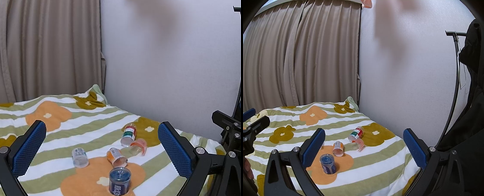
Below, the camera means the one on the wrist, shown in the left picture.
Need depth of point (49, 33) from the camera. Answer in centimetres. Approximately 80.0 cm
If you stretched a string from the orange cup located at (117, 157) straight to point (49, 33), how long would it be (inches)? Approximately 36.3 in
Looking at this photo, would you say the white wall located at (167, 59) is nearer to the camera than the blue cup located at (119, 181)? No
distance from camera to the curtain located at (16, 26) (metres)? Approximately 0.614 m
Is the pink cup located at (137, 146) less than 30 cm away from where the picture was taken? No
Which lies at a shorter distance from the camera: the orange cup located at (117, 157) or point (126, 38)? The orange cup located at (117, 157)
